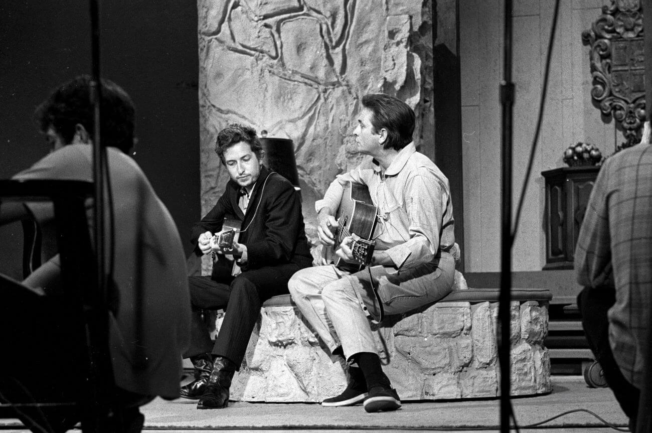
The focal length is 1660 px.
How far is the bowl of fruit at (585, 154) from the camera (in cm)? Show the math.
Edges: (562, 156), (602, 154)
True span ≈ 29.5 cm
Apparent span = √((602 - 562)² + (156 - 154)²) = 40 px
Distance from the camera = focal length · true span / apparent span = 1660 · 29.5 / 40 = 1224.2 cm
